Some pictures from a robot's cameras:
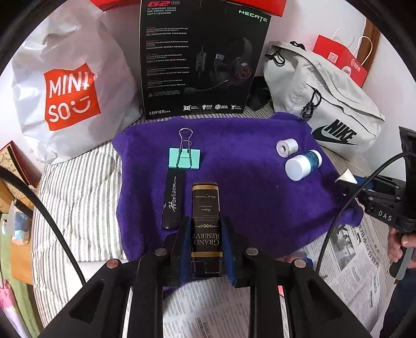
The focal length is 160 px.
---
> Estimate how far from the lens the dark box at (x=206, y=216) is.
11.9 centimetres
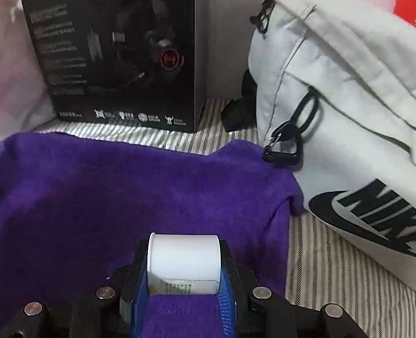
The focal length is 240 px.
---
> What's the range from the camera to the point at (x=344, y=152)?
15.7 centimetres
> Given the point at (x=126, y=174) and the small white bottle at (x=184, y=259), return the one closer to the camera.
The small white bottle at (x=184, y=259)
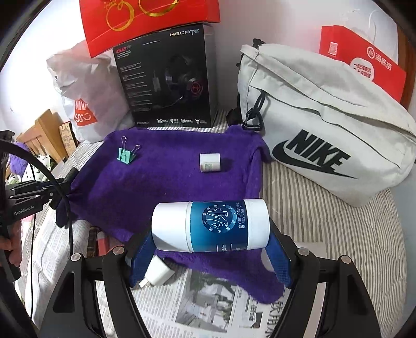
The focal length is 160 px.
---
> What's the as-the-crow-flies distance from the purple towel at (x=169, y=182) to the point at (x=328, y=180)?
25.6 centimetres
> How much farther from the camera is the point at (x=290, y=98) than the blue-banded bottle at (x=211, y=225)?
10.0 centimetres
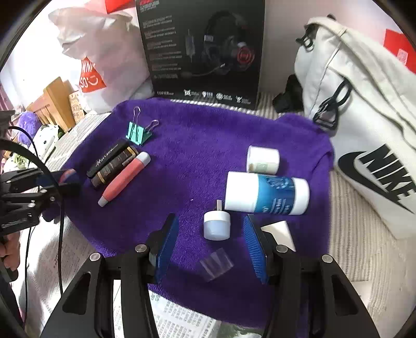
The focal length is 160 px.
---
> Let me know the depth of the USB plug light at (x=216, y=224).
12.6 centimetres
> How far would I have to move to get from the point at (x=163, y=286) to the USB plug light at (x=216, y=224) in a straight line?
7.8 centimetres
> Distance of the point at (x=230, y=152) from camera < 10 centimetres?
No
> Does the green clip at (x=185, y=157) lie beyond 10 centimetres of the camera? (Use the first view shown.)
Yes
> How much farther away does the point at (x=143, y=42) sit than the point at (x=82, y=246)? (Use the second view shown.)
3.2 centimetres
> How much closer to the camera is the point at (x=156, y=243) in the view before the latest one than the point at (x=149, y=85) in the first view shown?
12.7 centimetres
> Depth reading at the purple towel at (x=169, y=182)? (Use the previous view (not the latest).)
25.4 centimetres
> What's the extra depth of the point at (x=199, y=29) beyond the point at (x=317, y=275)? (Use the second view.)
4.0 centimetres
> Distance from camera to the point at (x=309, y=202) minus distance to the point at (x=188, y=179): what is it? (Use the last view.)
-3.7 centimetres
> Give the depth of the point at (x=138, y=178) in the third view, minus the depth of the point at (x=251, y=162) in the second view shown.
4.9 centimetres
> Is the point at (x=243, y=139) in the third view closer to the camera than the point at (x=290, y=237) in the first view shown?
No
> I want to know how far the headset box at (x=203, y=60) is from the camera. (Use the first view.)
20.7 centimetres
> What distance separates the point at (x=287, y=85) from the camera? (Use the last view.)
26.2 centimetres
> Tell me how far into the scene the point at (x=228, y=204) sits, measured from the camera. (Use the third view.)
10.0 centimetres
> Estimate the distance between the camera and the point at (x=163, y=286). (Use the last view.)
11.4 centimetres
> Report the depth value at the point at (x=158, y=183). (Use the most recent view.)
17.6 centimetres
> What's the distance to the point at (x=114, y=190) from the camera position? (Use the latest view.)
16.2 centimetres
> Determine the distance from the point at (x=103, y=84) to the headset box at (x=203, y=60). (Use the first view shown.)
16.0 centimetres
